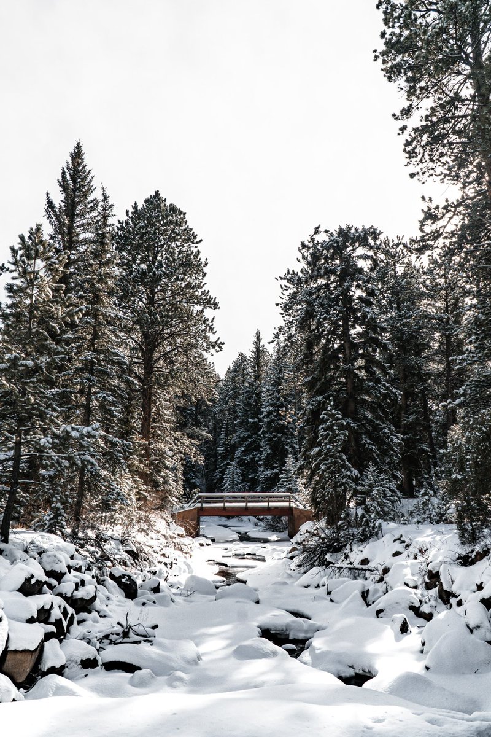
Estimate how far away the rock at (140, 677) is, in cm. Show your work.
Edge pixels: (128, 680), (156, 679)
Actual size ≈ 34.5 cm
Size in pixels = √((156 - 128)² + (680 - 679)²) = 28 px
Focal length ≈ 440 px
Distance = focal length × actual size / size in pixels = 440 × 34.5 / 28 = 542.1 cm
